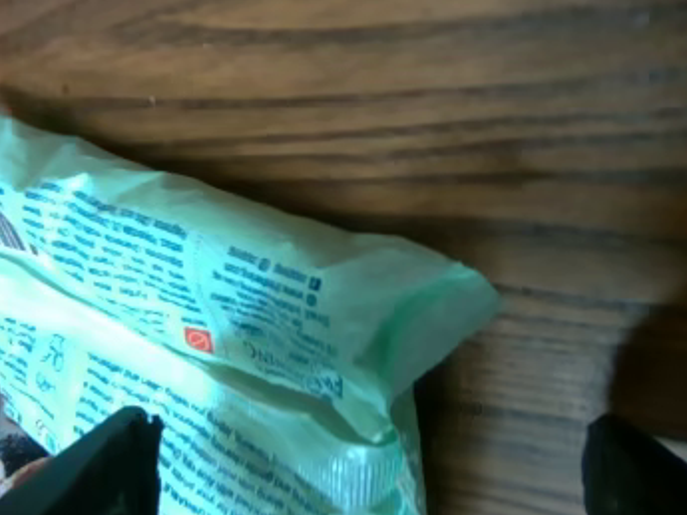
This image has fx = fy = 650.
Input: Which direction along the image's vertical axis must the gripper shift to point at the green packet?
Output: up
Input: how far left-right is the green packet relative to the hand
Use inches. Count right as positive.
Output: -1.3
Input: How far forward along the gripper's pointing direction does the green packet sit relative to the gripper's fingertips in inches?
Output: 0.6
